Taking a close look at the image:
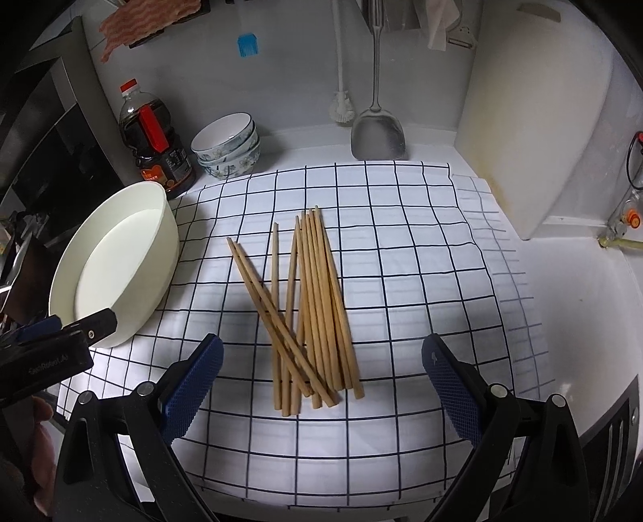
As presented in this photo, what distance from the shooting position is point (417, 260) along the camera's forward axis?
0.292 meters

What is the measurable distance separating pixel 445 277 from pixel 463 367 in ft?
0.736

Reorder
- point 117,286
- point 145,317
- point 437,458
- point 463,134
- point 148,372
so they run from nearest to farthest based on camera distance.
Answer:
point 437,458 < point 148,372 < point 145,317 < point 117,286 < point 463,134

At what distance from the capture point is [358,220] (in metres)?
0.336

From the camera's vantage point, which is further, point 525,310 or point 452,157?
point 452,157

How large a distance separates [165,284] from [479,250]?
1.384 feet

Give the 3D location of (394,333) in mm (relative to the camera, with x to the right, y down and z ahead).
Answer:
(75, 63, 250)

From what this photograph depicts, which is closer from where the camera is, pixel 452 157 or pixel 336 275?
pixel 336 275

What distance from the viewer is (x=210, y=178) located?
1.434ft

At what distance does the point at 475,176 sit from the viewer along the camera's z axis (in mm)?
387

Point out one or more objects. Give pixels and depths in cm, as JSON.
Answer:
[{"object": "checked cloth", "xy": [402, 249], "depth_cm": 30.2}, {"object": "chopsticks", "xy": [310, 305], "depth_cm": 26.8}]

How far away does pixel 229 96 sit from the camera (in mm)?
354

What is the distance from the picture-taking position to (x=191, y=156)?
44.3 centimetres

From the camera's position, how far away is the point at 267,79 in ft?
1.101

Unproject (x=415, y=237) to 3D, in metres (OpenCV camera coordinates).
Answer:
(0.122, -0.048, 0.310)

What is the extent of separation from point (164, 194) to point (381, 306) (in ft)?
1.073

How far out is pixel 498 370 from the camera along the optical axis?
0.682 feet

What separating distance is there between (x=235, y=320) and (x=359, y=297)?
144mm
